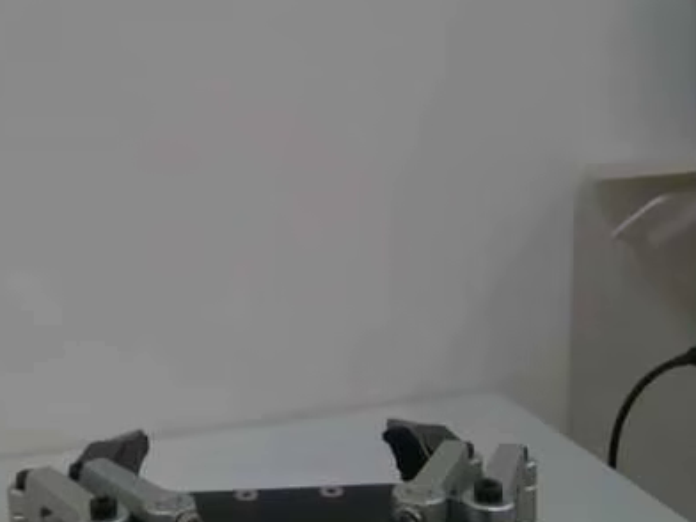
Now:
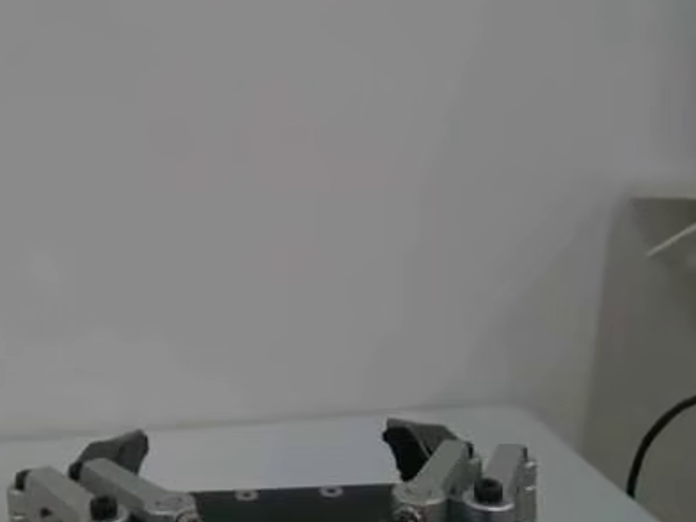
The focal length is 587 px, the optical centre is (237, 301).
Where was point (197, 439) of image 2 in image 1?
[186, 444]
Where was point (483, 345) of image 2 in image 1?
[462, 334]
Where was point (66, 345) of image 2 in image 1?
[50, 359]
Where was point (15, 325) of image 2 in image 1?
out of view
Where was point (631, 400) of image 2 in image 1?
[609, 379]
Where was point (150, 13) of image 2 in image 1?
[115, 29]
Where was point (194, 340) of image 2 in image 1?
[177, 346]
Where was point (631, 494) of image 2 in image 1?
[614, 466]
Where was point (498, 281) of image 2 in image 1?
[471, 270]
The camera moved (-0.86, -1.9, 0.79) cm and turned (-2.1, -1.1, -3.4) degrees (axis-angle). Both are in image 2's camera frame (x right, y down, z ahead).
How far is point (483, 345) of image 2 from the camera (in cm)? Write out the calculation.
In image 1: (462, 334)
Lens distortion: small
Without the rotation = (462, 334) rotated by (2.1, 1.1, 3.4) degrees = (473, 326)
Shift in y = 326 − 345 = -19 px
Pixels from centre = 326 − 301 = 25 px
Depth = (focal length × move down − pixels from centre × move ahead) ÷ shift = (587 × (-1.9) − 25 × 0.79) ÷ (-19) = (-1115.3 − 19.75) ÷ (-19) = -1135.05 ÷ (-19) = 59.7 cm
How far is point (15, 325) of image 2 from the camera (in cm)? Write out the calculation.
In image 1: out of view, so can't triangulate
Depth by eye ≈ 61.3 cm
